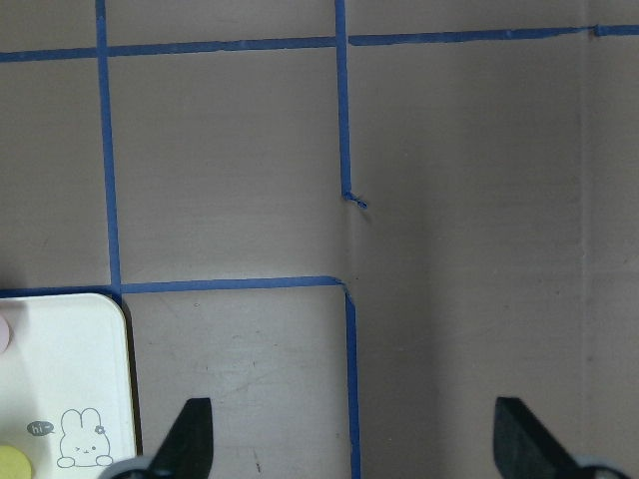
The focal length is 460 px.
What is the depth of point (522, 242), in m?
0.473
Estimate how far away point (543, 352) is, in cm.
47.9
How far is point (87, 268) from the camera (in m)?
0.477
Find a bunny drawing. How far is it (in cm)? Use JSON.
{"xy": [85, 448], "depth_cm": 48.6}
